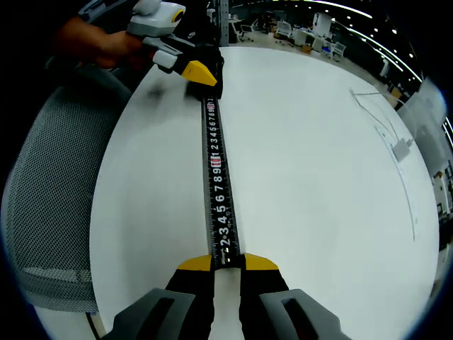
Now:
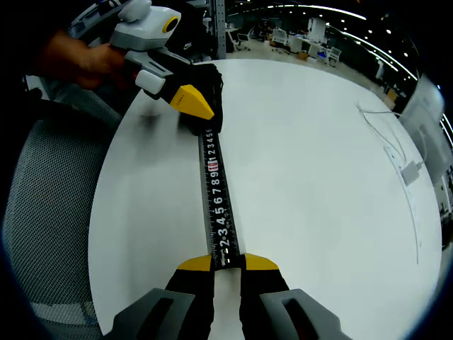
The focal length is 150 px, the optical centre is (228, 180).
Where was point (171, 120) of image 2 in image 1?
[178, 92]
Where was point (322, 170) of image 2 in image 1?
[308, 129]
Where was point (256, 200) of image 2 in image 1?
[248, 146]
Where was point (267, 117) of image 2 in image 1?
[261, 89]
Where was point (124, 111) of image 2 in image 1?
[134, 88]
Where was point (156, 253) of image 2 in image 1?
[159, 189]
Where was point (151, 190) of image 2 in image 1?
[159, 141]
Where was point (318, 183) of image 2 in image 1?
[304, 138]
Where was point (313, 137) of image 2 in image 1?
[301, 106]
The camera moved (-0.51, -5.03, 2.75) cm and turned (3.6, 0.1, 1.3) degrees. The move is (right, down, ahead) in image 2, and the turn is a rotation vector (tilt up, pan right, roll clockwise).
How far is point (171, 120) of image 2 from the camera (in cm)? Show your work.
Match in image 1: (178, 92)
Lens distortion: too large to triangulate
Estimated depth ≈ 21.0 cm
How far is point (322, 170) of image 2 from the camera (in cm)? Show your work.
Match in image 1: (308, 129)
Lens distortion: too large to triangulate
Estimated depth ≈ 16.0 cm
